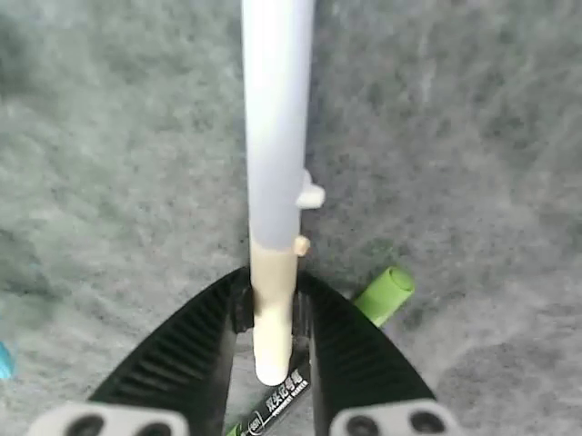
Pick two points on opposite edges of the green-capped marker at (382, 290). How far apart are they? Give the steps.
Real size ≈ 1.0 cm
Endpoints: (372, 280), (399, 307)
Size in pixels = √((399 − 372)² + (307 − 280)²) = 38 px
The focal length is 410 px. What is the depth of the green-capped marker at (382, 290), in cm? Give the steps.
Distance = focal length × real size / size in pixels = 410 × 1.0 / 38 = 10.8 cm
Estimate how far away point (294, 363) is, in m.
0.137
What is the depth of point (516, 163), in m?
0.086
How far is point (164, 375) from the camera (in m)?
0.085
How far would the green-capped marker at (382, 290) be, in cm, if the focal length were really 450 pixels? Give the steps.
Distance = focal length × real size / size in pixels = 450 × 1.0 / 38 = 11.8 cm
